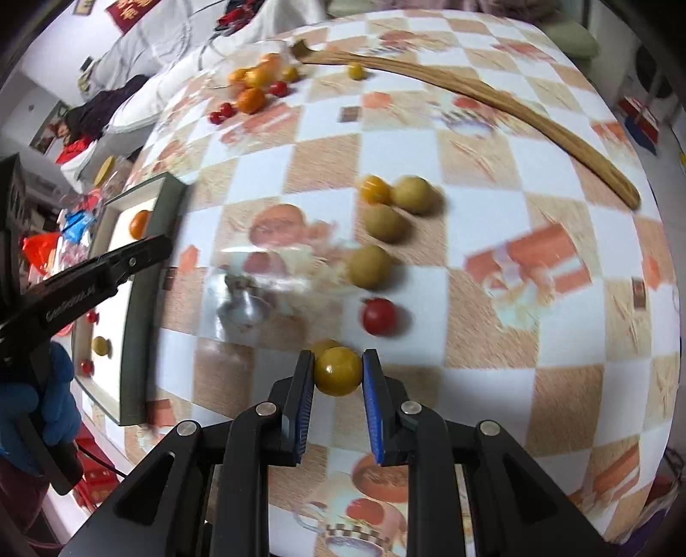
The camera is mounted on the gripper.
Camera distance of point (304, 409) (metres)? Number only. 0.081
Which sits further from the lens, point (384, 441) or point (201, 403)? point (201, 403)
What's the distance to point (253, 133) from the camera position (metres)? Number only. 0.249
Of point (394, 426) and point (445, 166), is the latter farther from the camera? yes
